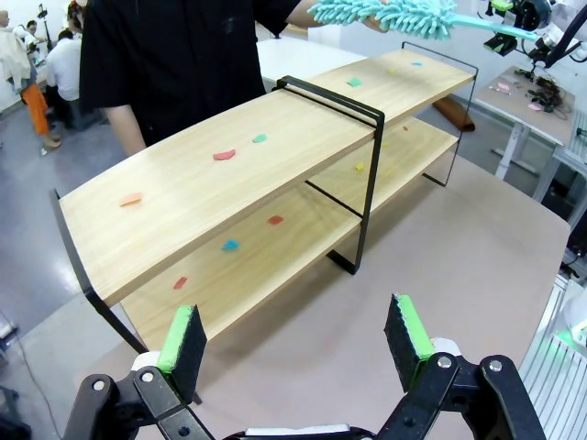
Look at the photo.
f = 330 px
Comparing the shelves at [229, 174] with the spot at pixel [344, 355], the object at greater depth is the spot at pixel [344, 355].
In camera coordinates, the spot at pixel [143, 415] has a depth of 8.6 centimetres.
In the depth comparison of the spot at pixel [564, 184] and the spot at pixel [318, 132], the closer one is the spot at pixel [318, 132].
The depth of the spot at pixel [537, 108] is 151.9 centimetres.
